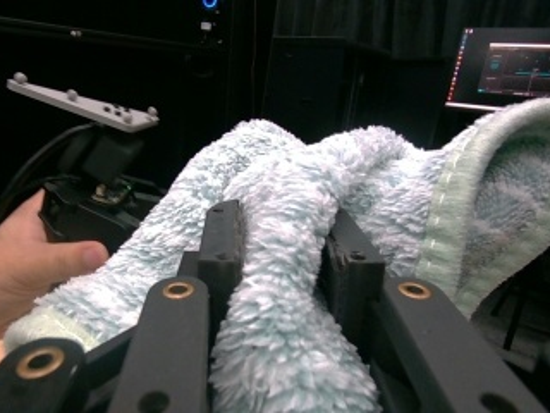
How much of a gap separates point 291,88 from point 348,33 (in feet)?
2.52

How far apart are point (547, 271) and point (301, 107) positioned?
1.13 m

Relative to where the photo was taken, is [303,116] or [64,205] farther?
[303,116]

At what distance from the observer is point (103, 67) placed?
4.091 ft

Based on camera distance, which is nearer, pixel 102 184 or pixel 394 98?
pixel 102 184

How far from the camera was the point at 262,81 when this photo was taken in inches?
67.19

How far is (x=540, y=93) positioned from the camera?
1.66 metres

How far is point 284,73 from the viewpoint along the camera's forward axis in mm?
1747

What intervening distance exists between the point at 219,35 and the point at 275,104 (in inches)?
15.92

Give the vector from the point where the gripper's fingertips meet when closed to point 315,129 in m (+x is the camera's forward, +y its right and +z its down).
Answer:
(1.669, 0.187, -0.366)

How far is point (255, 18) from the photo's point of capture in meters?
1.59

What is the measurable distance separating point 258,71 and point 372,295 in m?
1.73

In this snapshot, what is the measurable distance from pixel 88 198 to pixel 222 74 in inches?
59.05

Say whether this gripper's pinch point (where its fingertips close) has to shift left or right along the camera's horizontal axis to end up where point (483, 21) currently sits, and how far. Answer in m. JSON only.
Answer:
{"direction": "right", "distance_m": 1.019}

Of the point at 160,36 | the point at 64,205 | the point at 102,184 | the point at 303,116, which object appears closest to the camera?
the point at 64,205

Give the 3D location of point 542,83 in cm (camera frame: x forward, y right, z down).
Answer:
(164.8, 110.1, -51.0)

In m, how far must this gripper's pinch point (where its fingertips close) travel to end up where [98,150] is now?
0.17

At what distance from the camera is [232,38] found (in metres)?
1.56

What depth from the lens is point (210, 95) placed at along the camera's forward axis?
1652 millimetres

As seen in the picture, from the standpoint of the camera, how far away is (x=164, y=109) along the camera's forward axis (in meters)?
1.52

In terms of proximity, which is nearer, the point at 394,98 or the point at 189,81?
the point at 189,81

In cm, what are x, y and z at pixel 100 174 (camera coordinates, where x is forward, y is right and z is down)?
(23.4, -11.4, -2.1)

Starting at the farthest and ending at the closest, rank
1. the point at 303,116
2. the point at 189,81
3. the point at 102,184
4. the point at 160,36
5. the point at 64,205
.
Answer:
1. the point at 303,116
2. the point at 189,81
3. the point at 160,36
4. the point at 102,184
5. the point at 64,205

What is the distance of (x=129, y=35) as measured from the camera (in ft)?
4.23

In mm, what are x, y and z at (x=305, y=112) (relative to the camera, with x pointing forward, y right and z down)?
(1771, 136, -439)

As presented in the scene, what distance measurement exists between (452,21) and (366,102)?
55.7 centimetres
